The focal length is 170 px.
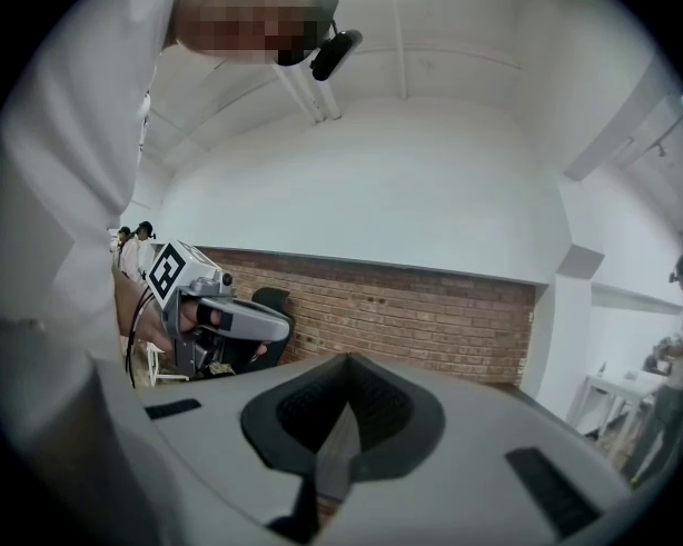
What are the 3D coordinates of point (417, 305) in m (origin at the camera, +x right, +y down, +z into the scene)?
(0.474, 0.202, 0.982)

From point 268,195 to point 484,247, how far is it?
1667 millimetres

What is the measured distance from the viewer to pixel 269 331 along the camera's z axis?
7.14 inches

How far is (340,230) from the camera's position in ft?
3.51

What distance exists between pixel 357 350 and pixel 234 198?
1.87m

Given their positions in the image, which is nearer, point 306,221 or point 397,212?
point 397,212

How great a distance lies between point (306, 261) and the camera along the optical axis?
1275 mm

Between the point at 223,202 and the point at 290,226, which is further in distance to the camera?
the point at 223,202

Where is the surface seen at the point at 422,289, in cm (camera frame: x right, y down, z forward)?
(50.5, 10.5, 98.8)

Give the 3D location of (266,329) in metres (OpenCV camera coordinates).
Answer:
(-0.087, 0.066, 0.180)

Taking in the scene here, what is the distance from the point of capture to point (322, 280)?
3.962 ft

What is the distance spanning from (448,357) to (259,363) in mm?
1236

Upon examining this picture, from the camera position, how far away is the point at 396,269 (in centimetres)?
105.8

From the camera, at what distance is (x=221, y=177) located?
1748mm

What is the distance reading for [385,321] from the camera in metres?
1.02

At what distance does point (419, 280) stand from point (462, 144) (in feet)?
3.57

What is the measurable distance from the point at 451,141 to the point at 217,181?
2591mm

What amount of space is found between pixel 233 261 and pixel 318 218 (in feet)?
3.51

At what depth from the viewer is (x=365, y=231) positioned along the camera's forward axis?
40.03 inches

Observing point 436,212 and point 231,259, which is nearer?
point 436,212

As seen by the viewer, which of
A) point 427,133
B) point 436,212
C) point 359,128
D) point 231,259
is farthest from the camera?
point 231,259

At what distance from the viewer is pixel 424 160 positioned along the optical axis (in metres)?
0.97

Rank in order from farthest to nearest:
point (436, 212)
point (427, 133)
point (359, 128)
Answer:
point (359, 128), point (427, 133), point (436, 212)
